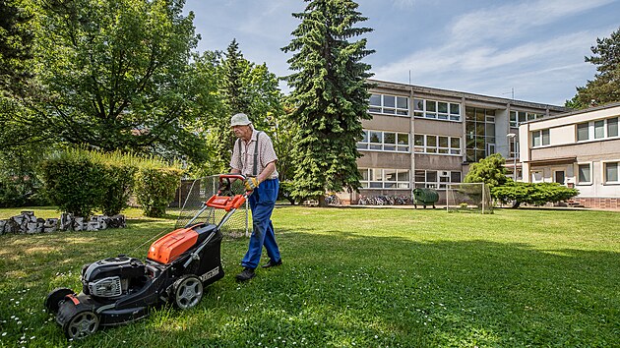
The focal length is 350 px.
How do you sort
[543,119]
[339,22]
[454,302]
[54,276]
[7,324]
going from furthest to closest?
1. [543,119]
2. [339,22]
3. [54,276]
4. [454,302]
5. [7,324]

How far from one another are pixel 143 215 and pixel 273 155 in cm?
1062

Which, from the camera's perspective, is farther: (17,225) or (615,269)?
(17,225)

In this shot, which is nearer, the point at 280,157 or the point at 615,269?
the point at 615,269

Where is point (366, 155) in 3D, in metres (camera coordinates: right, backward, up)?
(4.44, -27.83, 1.43)

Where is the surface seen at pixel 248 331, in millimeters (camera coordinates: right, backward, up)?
(-496, -2861, -1274)

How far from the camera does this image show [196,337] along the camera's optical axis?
2.73 metres

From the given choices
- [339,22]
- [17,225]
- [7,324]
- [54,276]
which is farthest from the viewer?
[339,22]

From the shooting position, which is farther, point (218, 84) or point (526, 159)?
point (526, 159)

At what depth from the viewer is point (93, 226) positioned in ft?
30.4

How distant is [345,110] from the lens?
19.9m

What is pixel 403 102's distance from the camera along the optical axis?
29969 millimetres

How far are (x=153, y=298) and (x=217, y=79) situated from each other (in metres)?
17.8

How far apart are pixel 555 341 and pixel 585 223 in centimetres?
1181

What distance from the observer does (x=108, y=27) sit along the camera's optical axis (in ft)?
52.7

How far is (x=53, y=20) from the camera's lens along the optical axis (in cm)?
1525

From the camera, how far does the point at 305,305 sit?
343 centimetres

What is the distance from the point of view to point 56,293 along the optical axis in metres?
3.13

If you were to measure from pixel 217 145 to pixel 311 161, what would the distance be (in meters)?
9.97

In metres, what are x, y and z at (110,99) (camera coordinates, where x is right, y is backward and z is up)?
(-9.12, -16.23, 3.40)

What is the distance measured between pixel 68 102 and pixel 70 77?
45.3 inches

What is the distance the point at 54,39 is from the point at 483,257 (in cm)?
1868

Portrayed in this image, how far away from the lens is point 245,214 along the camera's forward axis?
7500mm
